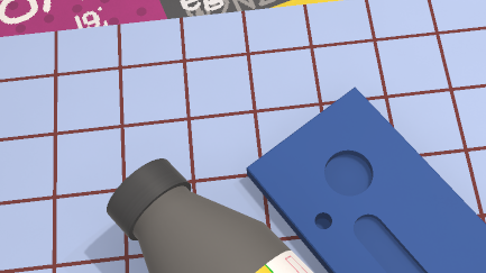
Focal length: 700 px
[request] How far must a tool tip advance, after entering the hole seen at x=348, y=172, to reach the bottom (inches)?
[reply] roughly 0.2 inches
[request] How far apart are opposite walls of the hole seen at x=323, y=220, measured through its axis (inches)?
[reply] roughly 0.3 inches
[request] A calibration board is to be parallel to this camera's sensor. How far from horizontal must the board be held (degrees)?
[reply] roughly 23 degrees
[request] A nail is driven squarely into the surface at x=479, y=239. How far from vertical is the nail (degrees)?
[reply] roughly 0 degrees
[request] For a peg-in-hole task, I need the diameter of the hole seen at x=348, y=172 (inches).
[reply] roughly 0.8 inches
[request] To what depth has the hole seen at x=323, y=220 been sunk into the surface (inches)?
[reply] roughly 0.3 inches
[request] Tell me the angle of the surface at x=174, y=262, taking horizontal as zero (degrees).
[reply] roughly 34 degrees
